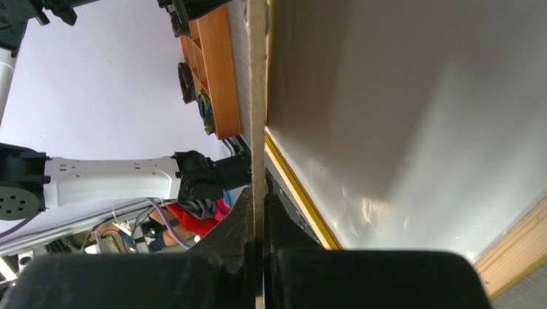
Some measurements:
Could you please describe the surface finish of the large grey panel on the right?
Smooth and shiny, with blurry reflections
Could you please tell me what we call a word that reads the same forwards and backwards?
A word that reads the same in both directions is called a palindrome.
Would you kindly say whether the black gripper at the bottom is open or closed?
Closed, or nearly closed
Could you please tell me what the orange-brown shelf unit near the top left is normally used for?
Storing or displaying things
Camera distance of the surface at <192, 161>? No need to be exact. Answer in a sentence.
The surface at <192, 161> sits 57 centimeters from the camera.
